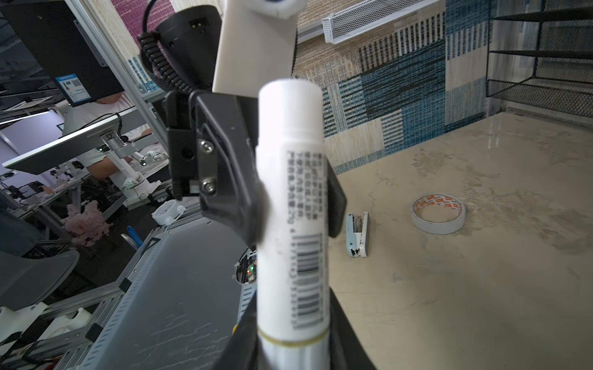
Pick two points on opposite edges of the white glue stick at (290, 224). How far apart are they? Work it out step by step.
Physical size: about 2.1 cm
Edges: (262, 224), (327, 224)
Apparent size = 327 - 262 = 65 px
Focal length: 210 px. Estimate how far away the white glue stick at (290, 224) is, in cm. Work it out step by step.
Distance = focal length * physical size / apparent size = 210 * 2.1 / 65 = 6.8 cm
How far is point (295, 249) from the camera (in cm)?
6.5
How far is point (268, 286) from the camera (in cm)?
6.7
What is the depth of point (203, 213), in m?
0.12
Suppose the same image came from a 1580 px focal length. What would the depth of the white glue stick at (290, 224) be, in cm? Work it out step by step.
Distance = focal length * physical size / apparent size = 1580 * 2.1 / 65 = 51.0 cm
